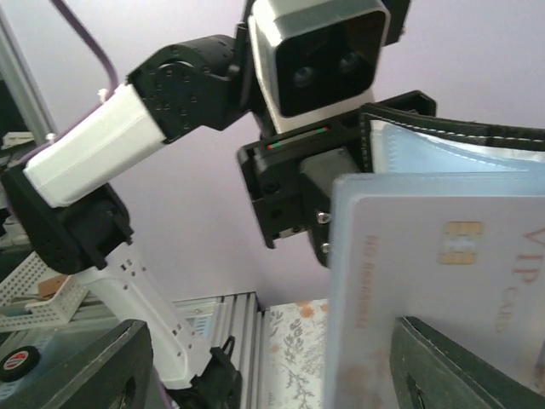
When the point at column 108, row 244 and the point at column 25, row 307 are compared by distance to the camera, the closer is the point at column 108, row 244.
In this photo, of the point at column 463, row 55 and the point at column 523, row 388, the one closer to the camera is the point at column 523, row 388.
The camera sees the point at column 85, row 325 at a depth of 82.4 cm.
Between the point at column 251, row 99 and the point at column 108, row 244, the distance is 25.8 cm.
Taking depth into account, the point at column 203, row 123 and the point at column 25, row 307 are 81.1 cm apart.
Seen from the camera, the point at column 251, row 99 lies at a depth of 25.9 cm.
